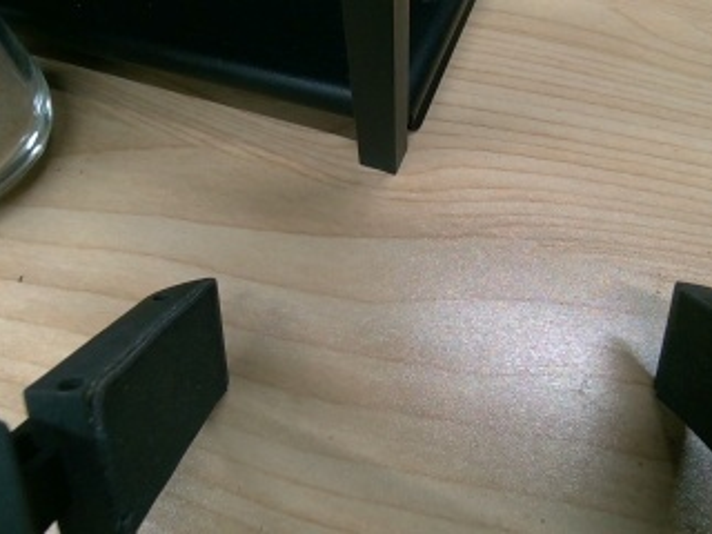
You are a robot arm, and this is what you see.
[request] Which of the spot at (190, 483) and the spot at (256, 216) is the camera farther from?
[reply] My answer is the spot at (256, 216).
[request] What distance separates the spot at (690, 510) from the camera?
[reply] I'd estimate 116 mm.
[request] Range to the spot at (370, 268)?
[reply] Close to 149 mm.
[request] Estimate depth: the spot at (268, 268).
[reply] Depth: 153 mm.
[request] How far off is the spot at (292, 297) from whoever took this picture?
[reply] It's about 148 mm away.
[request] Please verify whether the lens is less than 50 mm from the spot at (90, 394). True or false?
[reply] False
